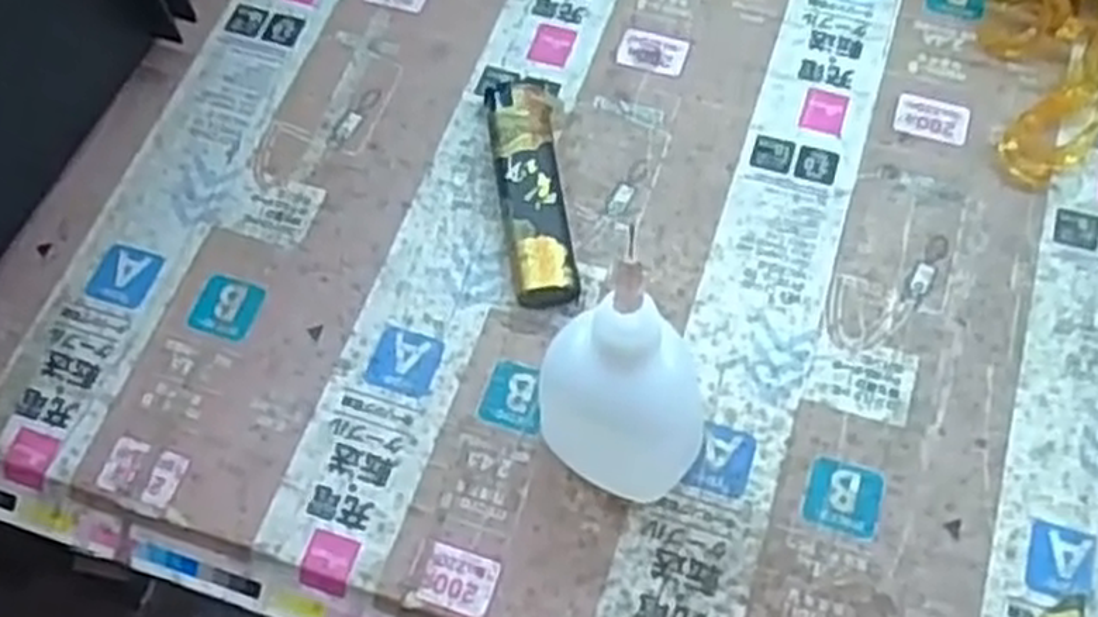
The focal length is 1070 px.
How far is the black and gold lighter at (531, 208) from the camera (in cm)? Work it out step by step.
Opposite edges: (517, 80), (548, 308)
True size ≈ 7.3 cm
Apparent size = sqrt((548 - 517)^2 + (308 - 80)^2) = 230 px
Distance = focal length * true size / apparent size = 1070 * 7.3 / 230 = 34.0 cm
